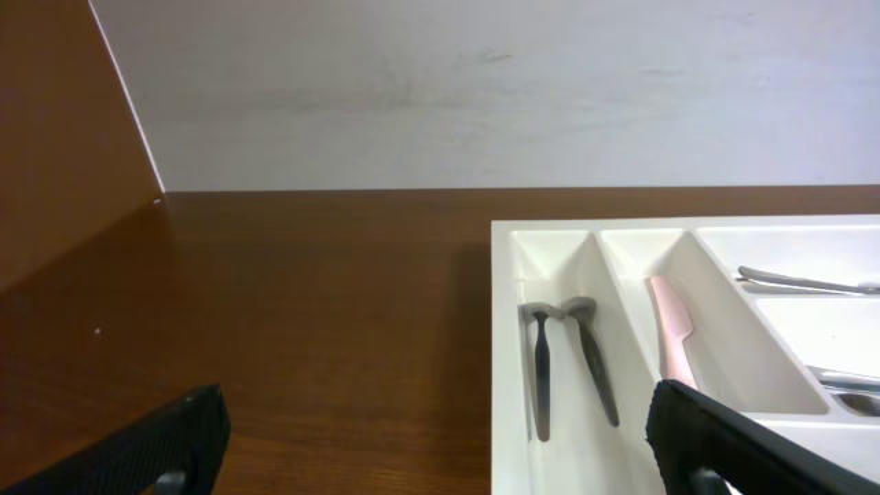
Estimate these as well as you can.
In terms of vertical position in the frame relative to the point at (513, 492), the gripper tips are further up.
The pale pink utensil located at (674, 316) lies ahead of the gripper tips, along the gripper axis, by 22 cm.
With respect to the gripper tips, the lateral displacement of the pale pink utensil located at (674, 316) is 19 cm right.
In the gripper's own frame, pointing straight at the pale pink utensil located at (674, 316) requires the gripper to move down.
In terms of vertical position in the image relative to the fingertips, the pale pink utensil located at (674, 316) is further up.
